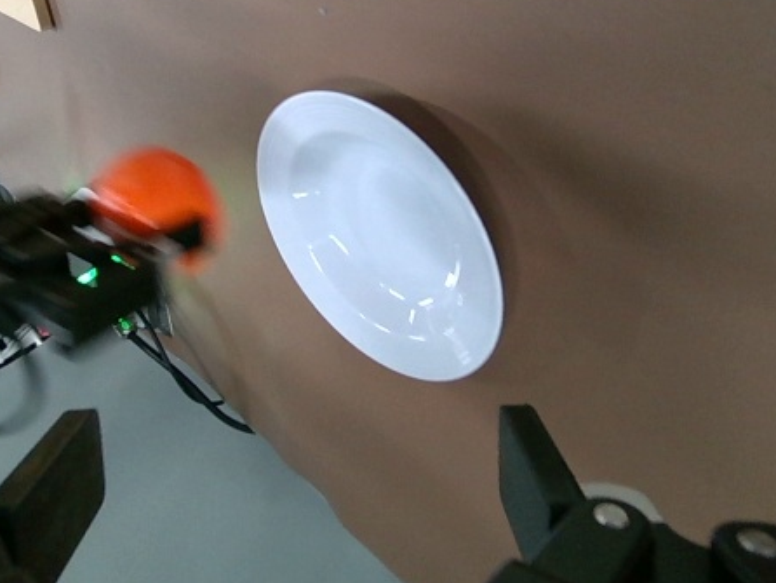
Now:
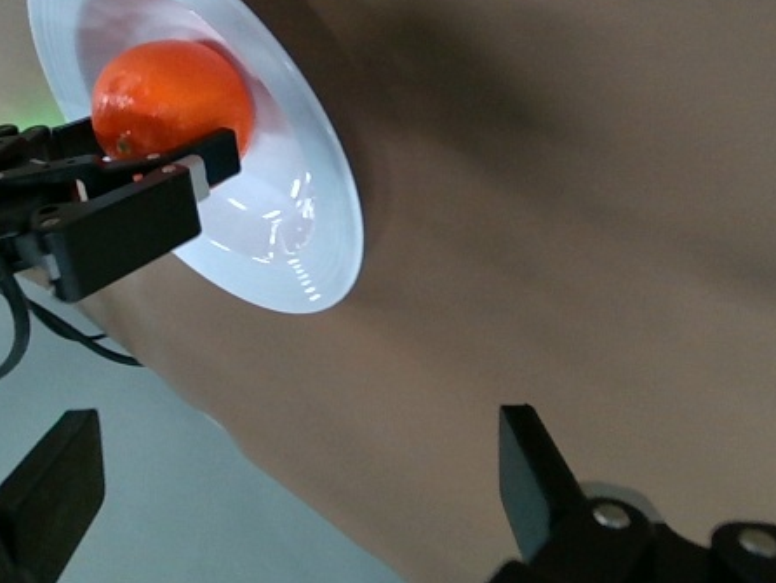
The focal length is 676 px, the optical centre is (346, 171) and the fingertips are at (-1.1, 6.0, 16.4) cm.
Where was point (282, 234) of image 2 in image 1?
[433, 318]
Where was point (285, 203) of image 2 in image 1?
[439, 295]
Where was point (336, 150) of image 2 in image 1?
[490, 257]
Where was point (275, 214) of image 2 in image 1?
[429, 302]
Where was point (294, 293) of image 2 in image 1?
[437, 364]
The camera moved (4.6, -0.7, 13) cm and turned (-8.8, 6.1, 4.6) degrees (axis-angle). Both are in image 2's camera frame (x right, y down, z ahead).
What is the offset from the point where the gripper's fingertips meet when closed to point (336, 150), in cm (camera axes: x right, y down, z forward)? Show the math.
In image 1: (490, 257)
Lens distortion: small
Without the rotation = (490, 257) rotated by (8.8, -6.1, -4.6) degrees = (418, 143)
Disparity in x = 418 - 336 = 82 px
Pixels from centre = 418 - 346 = 72 px
Depth = (focal length · move right - pixels from centre · move ahead) / disparity = (676 · 4.6 - 72 · 13) / 82 = (3109.6 - 936) / 82 = 2173.6 / 82 = 26.5 cm
Right of the camera = (x - centre x) · depth / focal length = (336 - 346) · 26.5 / 676 = -0.4 cm
Down from the camera = (y - centre y) · depth / focal length = (150 - 171) · 26.5 / 676 = -0.8 cm
From the fingertips = (right, down, depth) - fingertips = (-0.4, -0.8, 26.5) - (-1.1, 6.0, 16.4) = (0.7, -6.8, 10.1) cm
Would closing now pinch that exact spot? no
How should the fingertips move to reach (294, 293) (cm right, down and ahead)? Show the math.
In image 1: (437, 364)
Lens distortion: small
Without the rotation = (437, 364) rotated by (8.8, -6.1, -4.6) degrees = (373, 250)
Disparity in x = 373 - 294 = 79 px
Pixels from centre = 373 - 346 = 27 px
Depth = (focal length · move right - pixels from centre · move ahead) / disparity = (676 · 4.6 - 27 · 13) / 79 = (3109.6 - 351) / 79 = 2758.6 / 79 = 34.9 cm
Right of the camera = (x - centre x) · depth / focal length = (294 - 346) · 34.9 / 676 = -2.7 cm
Down from the camera = (y - centre y) · depth / focal length = (293 - 171) · 34.9 / 676 = 6.3 cm
From the fingertips = (right, down, depth) - fingertips = (-2.7, 6.3, 34.9) - (-1.1, 6.0, 16.4) = (-1.6, 0.3, 18.5) cm
Would closing now pinch that exact spot? no
